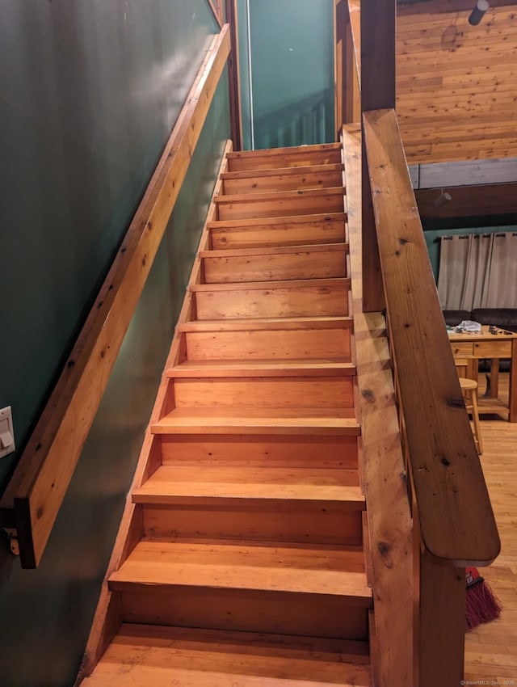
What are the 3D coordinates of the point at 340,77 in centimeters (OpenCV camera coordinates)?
(82, -266, 410)

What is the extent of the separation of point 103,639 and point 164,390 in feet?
2.98

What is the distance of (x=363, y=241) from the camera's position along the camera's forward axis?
5.94 feet

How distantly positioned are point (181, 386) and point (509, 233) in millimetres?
6472

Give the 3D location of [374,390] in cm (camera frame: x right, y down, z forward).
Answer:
(45, 18, 158)

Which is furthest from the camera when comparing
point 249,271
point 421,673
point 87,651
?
point 249,271

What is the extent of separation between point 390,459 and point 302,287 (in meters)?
1.12

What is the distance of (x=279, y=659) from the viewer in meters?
1.20

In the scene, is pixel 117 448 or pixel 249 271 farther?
pixel 249 271

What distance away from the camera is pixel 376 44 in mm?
1534

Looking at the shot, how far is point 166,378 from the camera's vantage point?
6.16 feet

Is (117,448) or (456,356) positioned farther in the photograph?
(456,356)

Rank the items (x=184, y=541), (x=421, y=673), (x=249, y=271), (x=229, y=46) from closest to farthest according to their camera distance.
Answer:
(x=421, y=673)
(x=184, y=541)
(x=249, y=271)
(x=229, y=46)

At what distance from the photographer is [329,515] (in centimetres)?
143

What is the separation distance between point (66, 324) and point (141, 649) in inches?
40.1

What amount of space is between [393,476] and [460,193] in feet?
11.9

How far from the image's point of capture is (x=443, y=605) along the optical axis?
0.73m

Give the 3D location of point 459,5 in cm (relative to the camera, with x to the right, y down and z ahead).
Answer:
(214, -360, 438)

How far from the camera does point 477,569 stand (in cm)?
188

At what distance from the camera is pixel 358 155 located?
10.6 feet

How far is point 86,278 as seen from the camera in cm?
131

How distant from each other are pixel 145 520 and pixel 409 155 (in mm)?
5020

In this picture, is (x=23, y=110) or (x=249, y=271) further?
(x=249, y=271)
